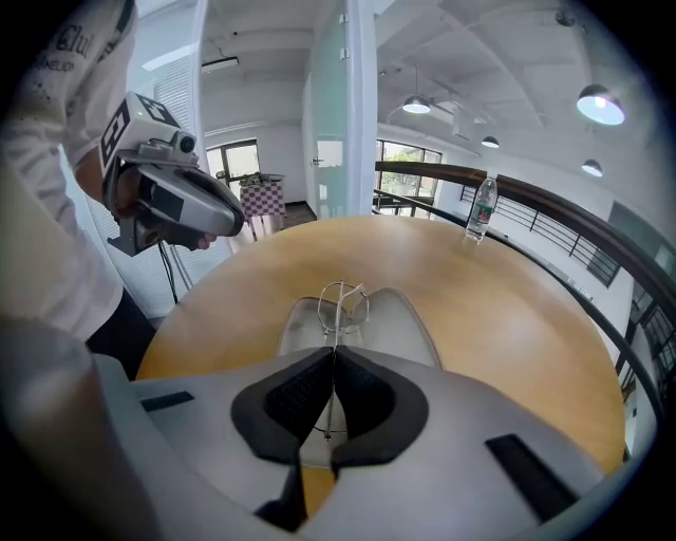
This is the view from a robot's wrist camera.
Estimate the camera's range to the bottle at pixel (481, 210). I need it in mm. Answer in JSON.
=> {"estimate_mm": 384}
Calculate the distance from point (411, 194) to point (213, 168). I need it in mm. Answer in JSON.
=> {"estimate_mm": 5609}
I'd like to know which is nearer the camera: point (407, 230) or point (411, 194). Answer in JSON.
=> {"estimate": "point (407, 230)"}
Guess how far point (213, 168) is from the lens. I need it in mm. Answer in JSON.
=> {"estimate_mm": 2725}
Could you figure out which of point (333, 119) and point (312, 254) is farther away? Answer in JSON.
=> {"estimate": "point (333, 119)"}
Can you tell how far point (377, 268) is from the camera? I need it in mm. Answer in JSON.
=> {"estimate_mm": 316}
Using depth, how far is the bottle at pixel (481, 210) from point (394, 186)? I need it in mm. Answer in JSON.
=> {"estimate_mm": 4865}
